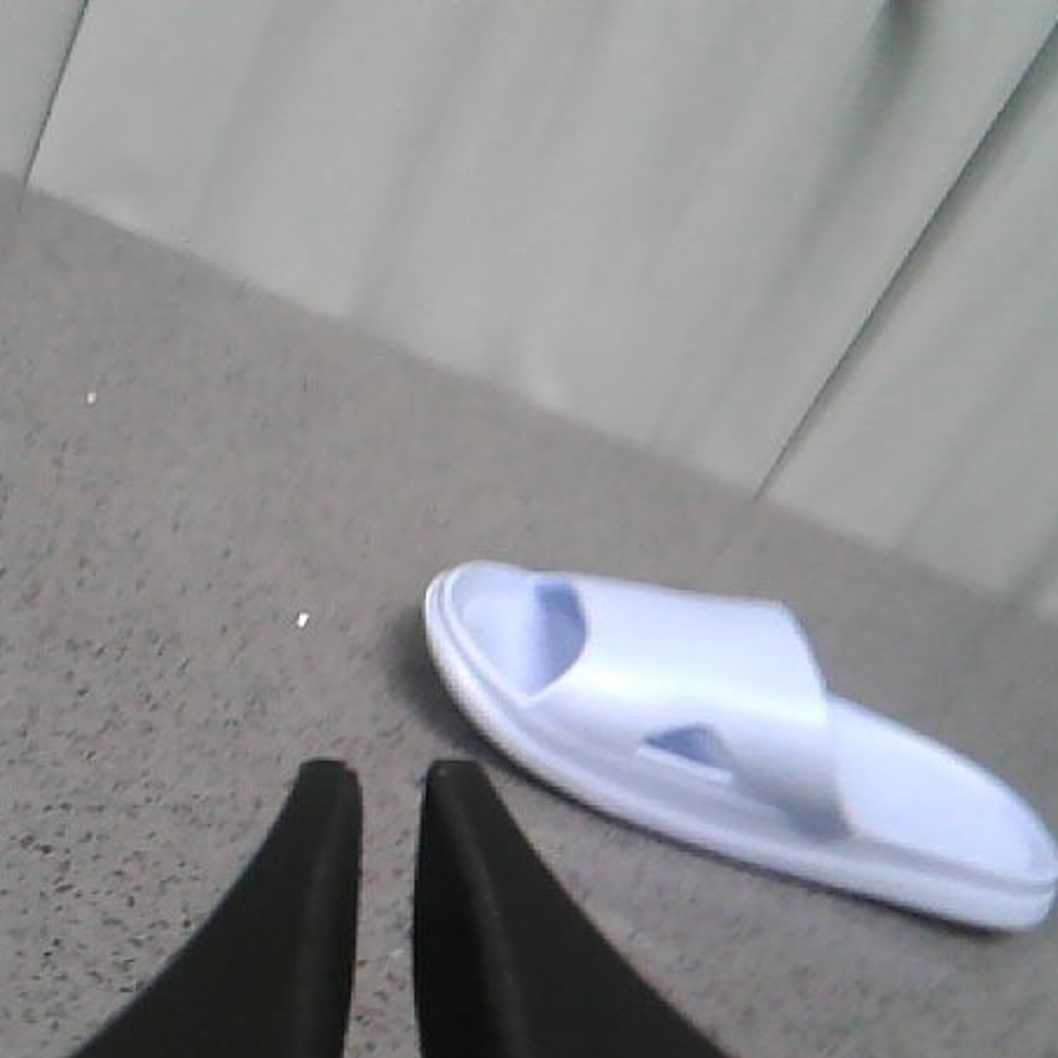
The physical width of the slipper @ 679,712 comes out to 8.9 centimetres.
